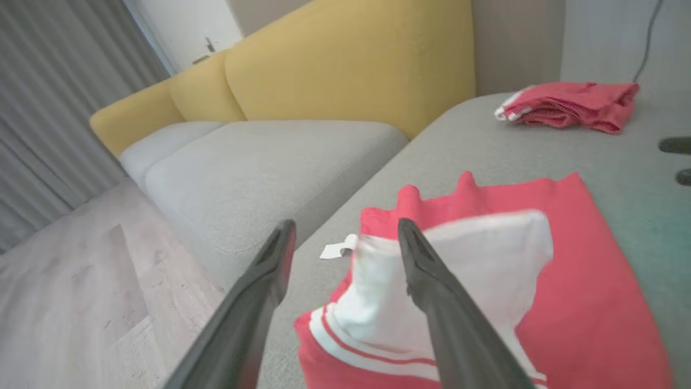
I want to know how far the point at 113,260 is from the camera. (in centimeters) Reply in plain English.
Its depth is about 132.9 centimetres.

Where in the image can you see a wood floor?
65,281

